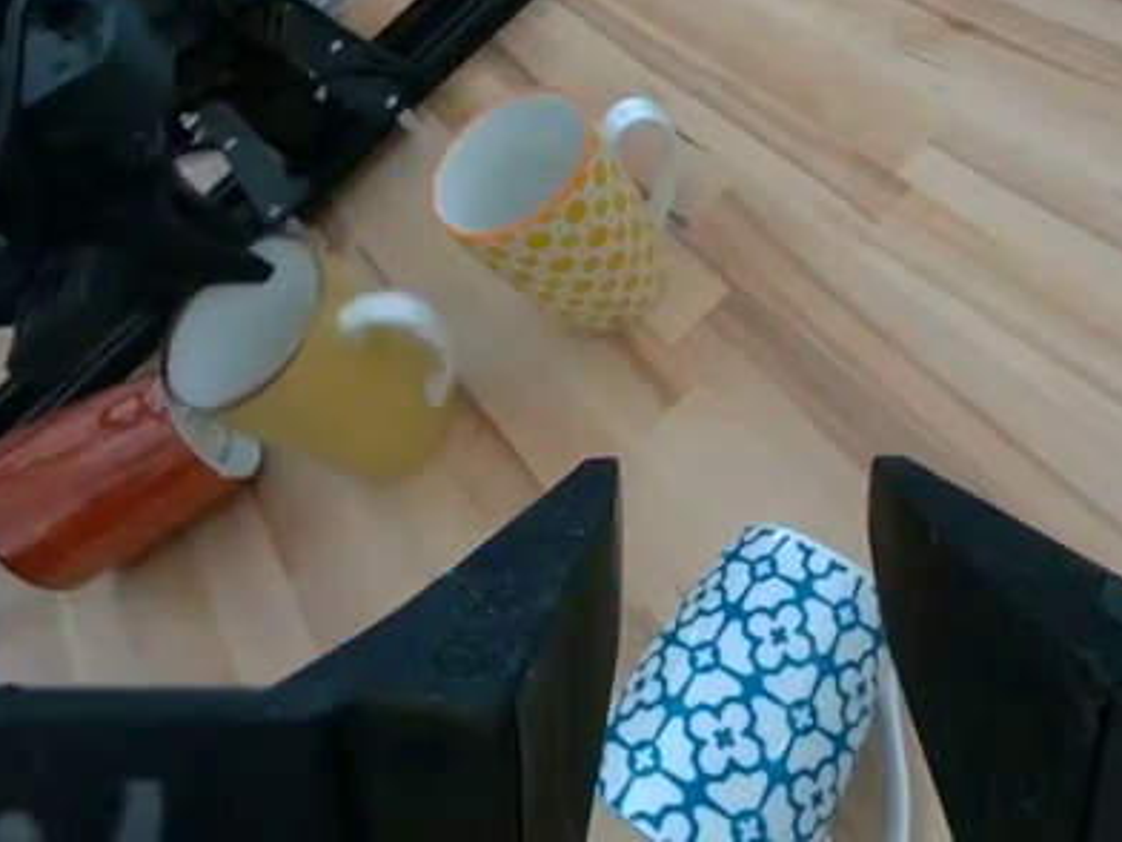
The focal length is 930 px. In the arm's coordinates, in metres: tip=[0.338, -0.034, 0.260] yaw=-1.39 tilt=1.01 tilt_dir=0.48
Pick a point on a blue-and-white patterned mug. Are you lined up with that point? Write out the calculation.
Blue-and-white patterned mug: at (762, 685)
Spot straight below the gripper: (1033, 785)
Error right in the picture: about -0.067 m
Error up in the picture: about 0.023 m
Picture right, in the arm's axes = (cos(yaw), sin(yaw)) = (cos(-1.39), sin(-1.39)) = (0.180, -0.984)
Picture up, in the arm's axes = (-sin(yaw), cos(yaw)) = (0.984, 0.180)
Move = error right * picture right + error up * picture up = -0.067 * (0.180, -0.984) + 0.023 * (0.984, 0.180) = (0.011, 0.070) m
Goal = tip + move = (0.338, -0.034) + (0.011, 0.070) = (0.349, 0.036) m
Length of the move = sqrt(0.011^2 + 0.070^2) = 0.071 m
Lined up (within 0.02 m)? 0.071 >= 0.02, so no
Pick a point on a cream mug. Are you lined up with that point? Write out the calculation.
Cream mug: at (310, 356)
Spot straight below the gripper: (1033, 785)
Error right in the picture: about -0.253 m
Error up in the picture: about 0.168 m
Picture right, in the arm's axes = (cos(yaw), sin(yaw)) = (cos(-1.39), sin(-1.39)) = (0.180, -0.984)
Picture up, in the arm's axes = (-sin(yaw), cos(yaw)) = (0.984, 0.180)
Move = error right * picture right + error up * picture up = -0.253 * (0.180, -0.984) + 0.168 * (0.984, 0.180) = (0.120, 0.279) m
Goal = tip + move = (0.338, -0.034) + (0.120, 0.279) = (0.458, 0.245) m
Length of the move = sqrt(0.120^2 + 0.279^2) = 0.304 m
Lined up (within 0.02 m)? 0.304 >= 0.02, so no
